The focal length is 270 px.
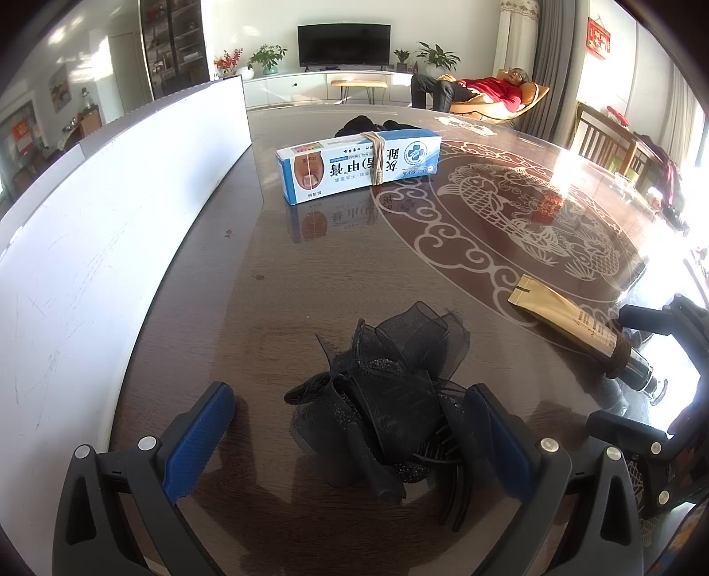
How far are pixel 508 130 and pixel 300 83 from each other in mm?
2481

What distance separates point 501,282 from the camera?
164mm

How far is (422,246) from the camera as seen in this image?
0.596ft

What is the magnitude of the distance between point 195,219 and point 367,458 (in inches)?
9.14

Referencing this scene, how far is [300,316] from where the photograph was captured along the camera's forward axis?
148 millimetres

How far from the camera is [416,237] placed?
187mm

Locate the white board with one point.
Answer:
(111, 212)

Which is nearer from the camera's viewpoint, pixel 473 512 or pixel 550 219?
pixel 473 512

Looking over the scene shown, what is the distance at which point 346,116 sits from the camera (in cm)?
38.3

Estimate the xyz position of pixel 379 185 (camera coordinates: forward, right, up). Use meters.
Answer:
(0.231, 0.027, 0.111)

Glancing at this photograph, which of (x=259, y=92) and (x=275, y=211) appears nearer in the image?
(x=275, y=211)

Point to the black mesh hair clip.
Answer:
(381,399)

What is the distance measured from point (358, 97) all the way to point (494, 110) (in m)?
1.34

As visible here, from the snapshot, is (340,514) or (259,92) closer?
(340,514)

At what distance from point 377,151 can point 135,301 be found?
211 mm

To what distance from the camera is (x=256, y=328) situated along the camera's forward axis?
5.66 inches

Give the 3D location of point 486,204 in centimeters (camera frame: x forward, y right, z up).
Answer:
(22.1, 12.8, 9.6)

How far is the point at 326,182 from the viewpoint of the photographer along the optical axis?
0.21 meters

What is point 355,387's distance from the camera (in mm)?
90

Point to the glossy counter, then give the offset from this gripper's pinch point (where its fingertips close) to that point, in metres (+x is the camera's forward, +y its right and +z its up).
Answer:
(248, 283), offset (0.032, -0.062, 0.050)
